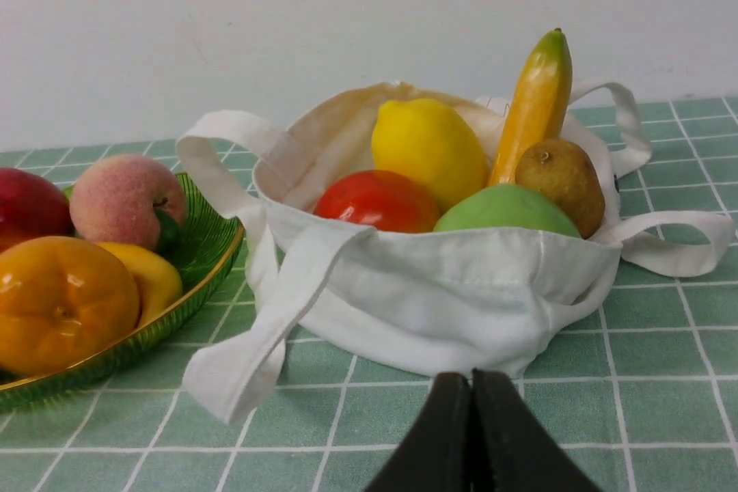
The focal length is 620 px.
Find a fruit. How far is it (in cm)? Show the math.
Pixel: (68, 285)
Opposite edges: (70, 237), (70, 365)
Span in pixels = 365 - 237 = 128 px
Physical span: about 6.8 cm
Depth = focal length * physical span / span in pixels = 620 * 6.8 / 128 = 32.9 cm
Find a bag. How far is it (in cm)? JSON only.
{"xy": [447, 301], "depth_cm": 28.4}
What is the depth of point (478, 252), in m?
0.262
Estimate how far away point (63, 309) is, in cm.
31.4
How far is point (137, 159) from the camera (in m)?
0.441
